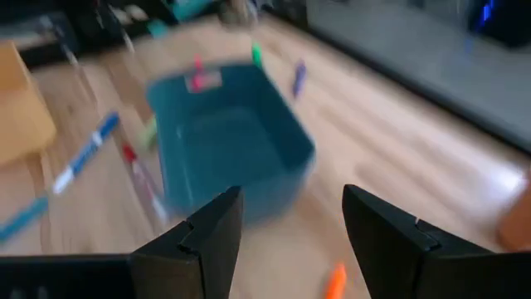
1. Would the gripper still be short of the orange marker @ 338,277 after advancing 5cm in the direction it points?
yes
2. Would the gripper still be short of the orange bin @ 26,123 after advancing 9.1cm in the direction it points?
yes
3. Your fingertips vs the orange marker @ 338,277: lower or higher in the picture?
higher
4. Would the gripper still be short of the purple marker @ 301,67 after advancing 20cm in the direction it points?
yes
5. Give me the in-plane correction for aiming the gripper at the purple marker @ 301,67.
4.2cm to the right and 2.5cm up
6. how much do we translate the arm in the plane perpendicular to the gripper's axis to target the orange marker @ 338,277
5.0cm to the right and 13.8cm down
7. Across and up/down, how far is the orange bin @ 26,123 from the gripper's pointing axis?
31.2cm to the left and 2.9cm down
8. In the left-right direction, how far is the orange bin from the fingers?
31.2cm to the left
